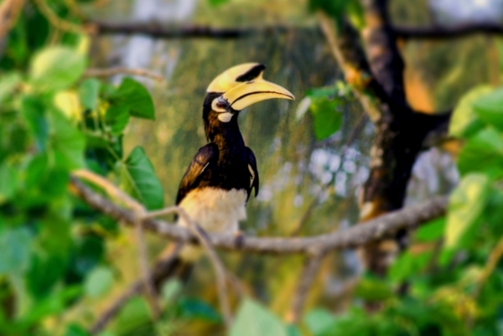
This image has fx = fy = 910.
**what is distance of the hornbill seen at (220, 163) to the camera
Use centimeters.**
Estimated at 177.0 cm.

